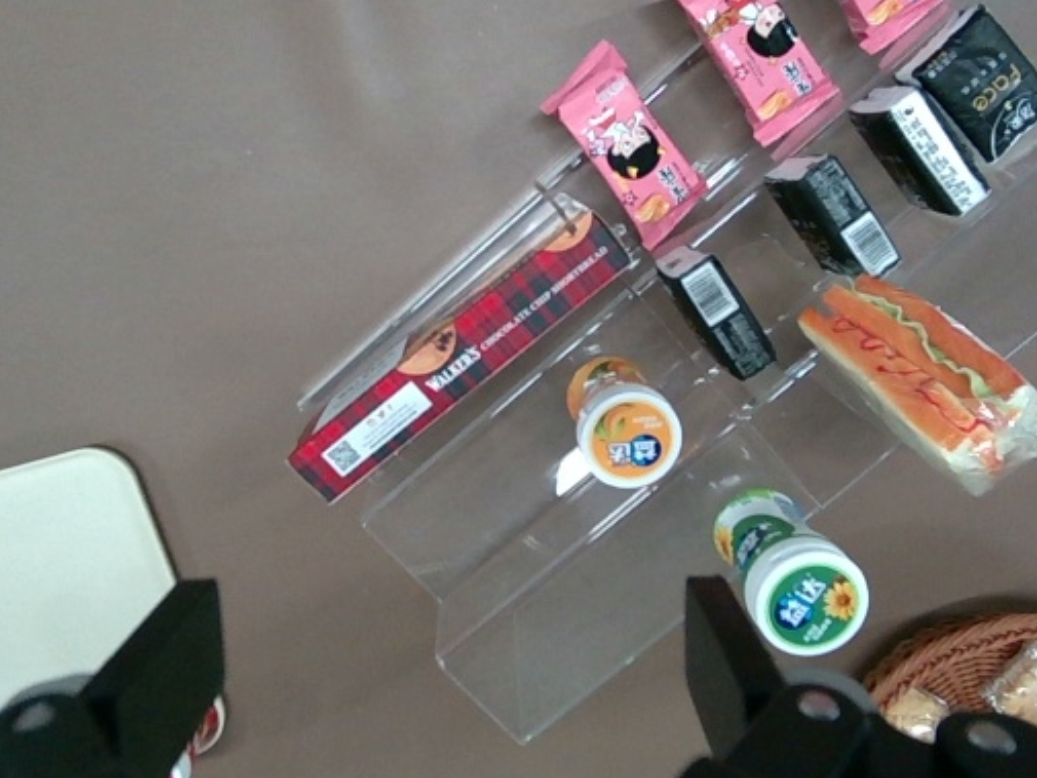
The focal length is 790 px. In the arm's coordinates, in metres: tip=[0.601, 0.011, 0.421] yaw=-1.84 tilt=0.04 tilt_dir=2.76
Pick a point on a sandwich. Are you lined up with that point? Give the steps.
Sandwich: at (941, 389)
Spot straight below the gripper: (498, 311)
Error right in the image: about 0.203 m
Error up in the image: about -0.020 m
Image right, in the arm's axes = (cos(yaw), sin(yaw)) = (cos(-1.84), sin(-1.84)) = (-0.266, -0.964)
Image up, in the arm's axes = (-sin(yaw), cos(yaw)) = (0.964, -0.266)
Move = error right * image right + error up * image up = 0.203 * (-0.266, -0.964) + (-0.020) * (0.964, -0.266) = (-0.073, -0.190) m
New position = tip + move = (0.601, 0.011) + (-0.073, -0.190) = (0.528, -0.179) m
Length of the move = sqrt((-0.073)^2 + (-0.190)^2) = 0.204 m
Lined up (within 0.02 m)? 0.204 >= 0.02, so no
